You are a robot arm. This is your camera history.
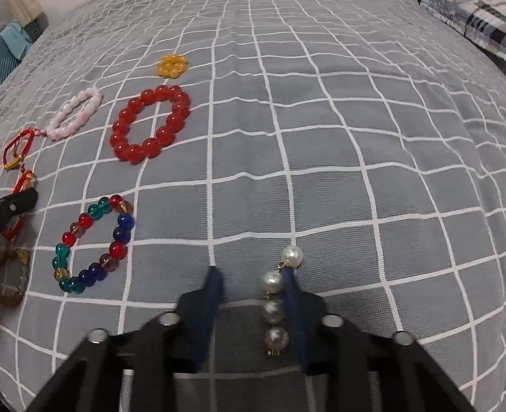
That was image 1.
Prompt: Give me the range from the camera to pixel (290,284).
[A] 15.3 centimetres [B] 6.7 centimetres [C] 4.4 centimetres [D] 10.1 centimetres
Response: D

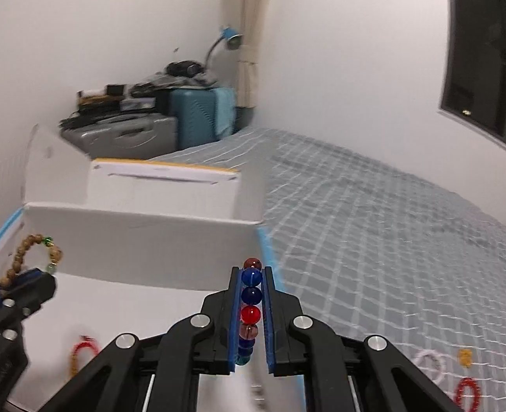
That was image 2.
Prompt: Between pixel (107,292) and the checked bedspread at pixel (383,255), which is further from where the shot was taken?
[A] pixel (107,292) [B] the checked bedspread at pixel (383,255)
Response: B

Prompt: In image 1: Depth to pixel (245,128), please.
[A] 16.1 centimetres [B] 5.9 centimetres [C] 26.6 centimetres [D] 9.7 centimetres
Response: A

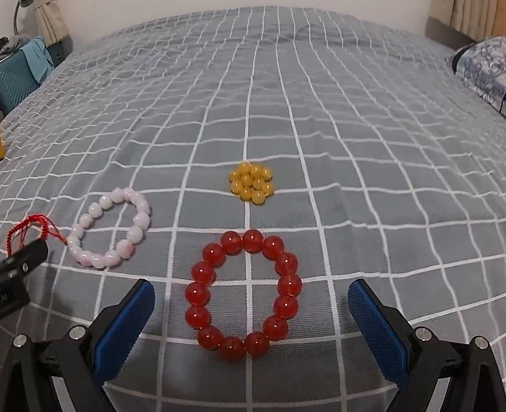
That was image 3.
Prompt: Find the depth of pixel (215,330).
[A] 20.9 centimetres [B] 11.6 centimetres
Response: B

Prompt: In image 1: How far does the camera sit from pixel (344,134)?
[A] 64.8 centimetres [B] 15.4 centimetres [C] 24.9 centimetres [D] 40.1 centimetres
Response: B

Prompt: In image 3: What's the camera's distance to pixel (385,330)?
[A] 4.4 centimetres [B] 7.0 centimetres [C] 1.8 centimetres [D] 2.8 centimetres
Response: B

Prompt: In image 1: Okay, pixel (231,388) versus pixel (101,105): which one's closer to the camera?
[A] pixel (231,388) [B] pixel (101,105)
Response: A

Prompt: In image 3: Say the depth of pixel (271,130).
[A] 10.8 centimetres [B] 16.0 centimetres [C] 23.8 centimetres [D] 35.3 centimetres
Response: C

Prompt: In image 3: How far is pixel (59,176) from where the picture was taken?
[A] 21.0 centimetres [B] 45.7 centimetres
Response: A

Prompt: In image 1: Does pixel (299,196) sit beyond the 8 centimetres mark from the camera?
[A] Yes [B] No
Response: A

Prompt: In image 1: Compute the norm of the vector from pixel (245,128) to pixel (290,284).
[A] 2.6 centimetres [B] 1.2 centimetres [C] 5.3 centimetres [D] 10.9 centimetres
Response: D

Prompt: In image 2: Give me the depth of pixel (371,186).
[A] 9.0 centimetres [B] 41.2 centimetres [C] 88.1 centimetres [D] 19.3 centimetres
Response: C

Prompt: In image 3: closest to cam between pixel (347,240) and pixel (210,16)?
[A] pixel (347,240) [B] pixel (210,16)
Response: A

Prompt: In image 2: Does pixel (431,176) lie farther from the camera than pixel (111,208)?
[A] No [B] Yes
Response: B

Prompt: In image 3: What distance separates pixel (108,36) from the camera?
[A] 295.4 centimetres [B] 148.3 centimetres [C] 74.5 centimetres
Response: C

